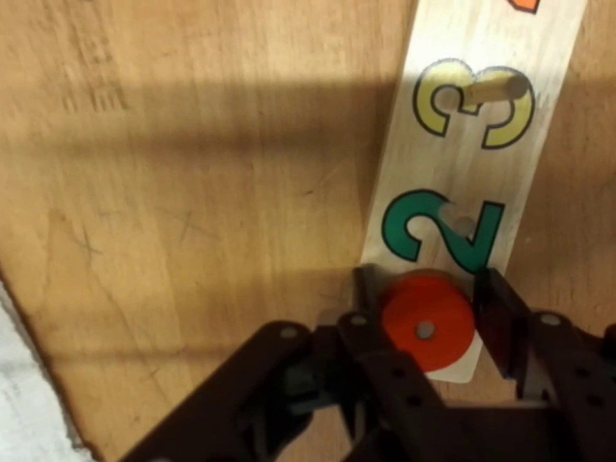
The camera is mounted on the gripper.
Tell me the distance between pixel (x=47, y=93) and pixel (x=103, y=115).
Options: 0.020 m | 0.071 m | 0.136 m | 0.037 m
0.020 m
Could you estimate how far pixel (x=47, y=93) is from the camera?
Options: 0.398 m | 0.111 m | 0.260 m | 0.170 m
0.170 m
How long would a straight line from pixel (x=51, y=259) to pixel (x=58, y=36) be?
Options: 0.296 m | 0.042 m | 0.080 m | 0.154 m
0.080 m
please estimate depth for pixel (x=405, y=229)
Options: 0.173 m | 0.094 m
0.173 m
